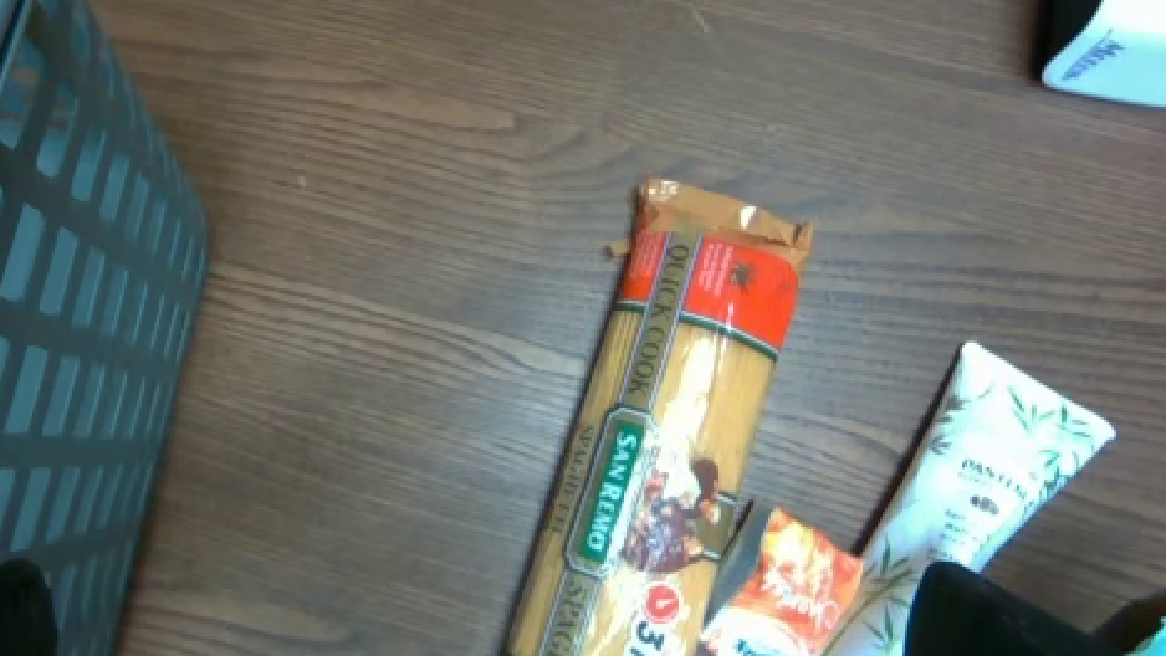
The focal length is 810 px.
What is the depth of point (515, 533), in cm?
40.7
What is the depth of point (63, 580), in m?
0.087
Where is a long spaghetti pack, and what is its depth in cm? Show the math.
Location: (645, 510)
Endpoints: (562, 469), (735, 523)
Apparent span = sqrt((735 - 562)**2 + (523 - 469)**2) = 181 px
Physical span ~ 8.5 cm
Distance = focal length * physical span / apparent span = 810 * 8.5 / 181 = 38.0 cm
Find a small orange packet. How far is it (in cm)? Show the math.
Location: (789, 580)
Endpoints: (724, 569), (832, 630)
Apparent span = sqrt((832 - 724)**2 + (630 - 569)**2) = 124 px
Physical span ~ 5.6 cm
Distance = focal length * physical span / apparent span = 810 * 5.6 / 124 = 36.6 cm
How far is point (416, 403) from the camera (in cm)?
41.8
